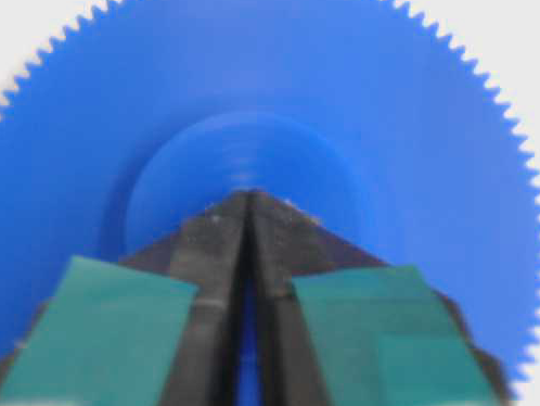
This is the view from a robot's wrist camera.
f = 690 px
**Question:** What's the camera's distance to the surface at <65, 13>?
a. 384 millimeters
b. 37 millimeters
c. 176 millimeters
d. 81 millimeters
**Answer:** c. 176 millimeters

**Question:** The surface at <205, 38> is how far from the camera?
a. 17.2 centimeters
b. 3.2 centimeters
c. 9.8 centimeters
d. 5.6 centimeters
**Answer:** a. 17.2 centimeters

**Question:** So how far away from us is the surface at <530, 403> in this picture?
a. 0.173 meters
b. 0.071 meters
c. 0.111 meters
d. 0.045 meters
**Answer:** a. 0.173 meters

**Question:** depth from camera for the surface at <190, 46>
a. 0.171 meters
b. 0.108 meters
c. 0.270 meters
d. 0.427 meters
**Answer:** a. 0.171 meters

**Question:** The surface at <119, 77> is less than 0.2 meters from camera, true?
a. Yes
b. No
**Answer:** a. Yes

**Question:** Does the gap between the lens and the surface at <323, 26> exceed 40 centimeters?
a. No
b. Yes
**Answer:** a. No

